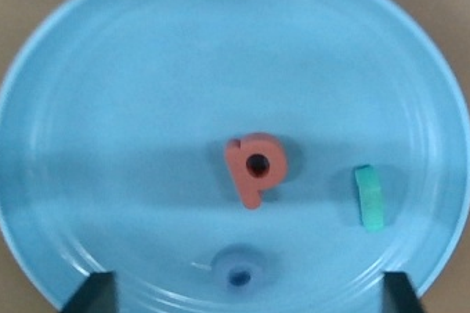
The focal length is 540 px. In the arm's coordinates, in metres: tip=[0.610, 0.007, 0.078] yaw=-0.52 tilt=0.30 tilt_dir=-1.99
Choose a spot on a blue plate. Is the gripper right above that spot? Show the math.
Blue plate: at (191, 50)
Spot straight below the gripper: (253, 162)
Gap right in the image: about -0.024 m
Gap up in the image: about 0.051 m
Image right, in the arm's axes = (cos(yaw), sin(yaw)) = (cos(-0.52), sin(-0.52)) = (0.868, -0.497)
Image up, in the arm's axes = (-sin(yaw), cos(yaw)) = (0.497, 0.868)
Move = gap right * image right + gap up * image up = -0.024 * (0.868, -0.497) + 0.051 * (0.497, 0.868) = (0.005, 0.056) m
Target = tip + move = (0.610, 0.007) + (0.005, 0.056) = (0.615, 0.063) m
Distance to move = sqrt(0.005^2 + 0.056^2) = 0.056 m
Lined up (within 0.02 m)? 0.056 >= 0.02, so no
